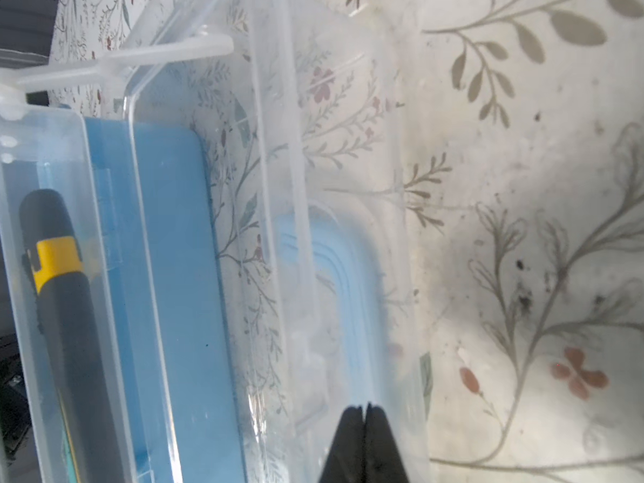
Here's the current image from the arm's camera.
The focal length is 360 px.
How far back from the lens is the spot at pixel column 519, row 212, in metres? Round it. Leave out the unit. 0.09
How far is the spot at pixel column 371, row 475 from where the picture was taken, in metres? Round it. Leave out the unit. 0.07
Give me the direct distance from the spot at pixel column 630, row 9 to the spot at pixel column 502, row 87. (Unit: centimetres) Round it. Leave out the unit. 3
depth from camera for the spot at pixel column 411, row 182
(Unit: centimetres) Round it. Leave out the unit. 12
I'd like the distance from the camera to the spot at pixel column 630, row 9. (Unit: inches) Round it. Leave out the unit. 3
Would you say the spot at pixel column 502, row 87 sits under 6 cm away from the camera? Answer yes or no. No.
